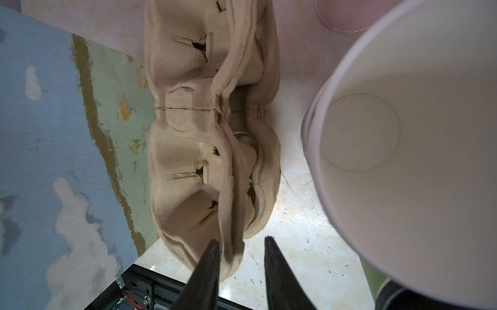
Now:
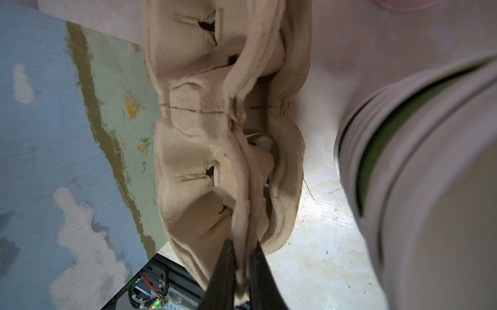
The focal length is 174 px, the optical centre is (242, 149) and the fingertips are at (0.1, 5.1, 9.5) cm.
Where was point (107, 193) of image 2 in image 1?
[101, 188]
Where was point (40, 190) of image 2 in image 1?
[42, 178]
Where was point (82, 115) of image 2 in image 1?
[81, 113]
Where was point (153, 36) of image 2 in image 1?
[153, 51]
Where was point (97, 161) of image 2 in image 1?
[93, 156]
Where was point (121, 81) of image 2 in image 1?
[116, 86]
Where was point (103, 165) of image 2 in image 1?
[98, 161]
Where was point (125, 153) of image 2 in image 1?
[118, 151]
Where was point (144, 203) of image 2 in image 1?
[134, 201]
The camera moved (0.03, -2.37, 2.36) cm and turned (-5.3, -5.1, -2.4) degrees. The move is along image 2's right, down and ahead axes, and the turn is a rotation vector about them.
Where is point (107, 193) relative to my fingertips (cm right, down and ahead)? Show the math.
In image 1: (101, 188)
Lens distortion: small
Corrected for the turn = (101, 188) rotated by (5.3, 5.1, 2.4) degrees = (126, 164)
Parallax in y = 164 - 193 = -29 px
Pixels from centre = 164 - 149 = 15 px
Depth = (focal length × move down - pixels from centre × move ahead) / parallax = (174 × (-2.37) - 15 × 2.36) / (-29) = (-412.38 - 35.4) / (-29) = -447.78 / (-29) = 15.4 cm
Right of the camera ≈ -11.9 cm
Down from the camera ≈ 3.7 cm
Offset = (right, down, depth) - fingertips = (-11.9, 3.7, 15.4) - (0.1, 5.1, 9.5) = (-12.0, -1.4, 5.9) cm
Between the fingers? no
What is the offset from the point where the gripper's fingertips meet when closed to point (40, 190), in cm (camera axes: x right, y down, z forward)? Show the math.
In image 1: (42, 178)
Lens distortion: small
Corrected for the turn = (42, 178) rotated by (5.3, 5.1, 2.4) degrees = (76, 153)
Parallax in y = 153 - 190 = -37 px
Pixels from centre = 153 - 149 = 4 px
Depth = (focal length × move down - pixels from centre × move ahead) / parallax = (174 × (-2.37) - 4 × 2.36) / (-37) = (-412.38 - 9.44) / (-37) = -421.82 / (-37) = 11.4 cm
Right of the camera ≈ -13.2 cm
Down from the camera ≈ 2.5 cm
Offset = (right, down, depth) - fingertips = (-13.2, 2.5, 11.4) - (0.1, 5.1, 9.5) = (-13.3, -2.6, 1.9) cm
Between the fingers? no
